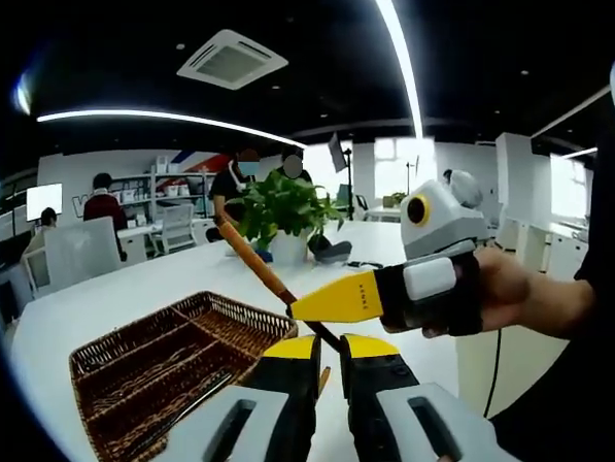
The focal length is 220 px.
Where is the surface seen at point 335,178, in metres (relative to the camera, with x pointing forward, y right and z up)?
(4.944, 0.637, 1.213)

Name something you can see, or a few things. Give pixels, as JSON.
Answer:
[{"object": "wicker basket", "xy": [168, 371]}, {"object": "dark utensil", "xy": [172, 420]}, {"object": "white table", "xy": [106, 294]}]

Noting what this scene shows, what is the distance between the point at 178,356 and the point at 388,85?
349.0cm

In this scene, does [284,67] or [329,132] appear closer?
[284,67]

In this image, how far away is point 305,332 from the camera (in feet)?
1.178

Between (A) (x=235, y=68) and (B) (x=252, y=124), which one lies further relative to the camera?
(B) (x=252, y=124)

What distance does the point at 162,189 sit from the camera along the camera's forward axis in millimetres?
3543

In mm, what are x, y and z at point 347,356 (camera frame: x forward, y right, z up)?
(82, 17, -54)

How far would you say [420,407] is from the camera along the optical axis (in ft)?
0.143

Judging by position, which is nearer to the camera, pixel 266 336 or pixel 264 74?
pixel 266 336

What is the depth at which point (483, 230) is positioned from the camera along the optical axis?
0.146 metres

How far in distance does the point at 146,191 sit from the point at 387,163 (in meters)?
5.163

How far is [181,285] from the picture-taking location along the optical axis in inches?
22.67

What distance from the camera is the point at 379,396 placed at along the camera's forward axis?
5.1 cm

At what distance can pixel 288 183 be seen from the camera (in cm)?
67.8

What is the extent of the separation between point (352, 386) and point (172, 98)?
344.8cm

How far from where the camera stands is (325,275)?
63.4cm

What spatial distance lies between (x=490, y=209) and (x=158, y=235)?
596.8 cm
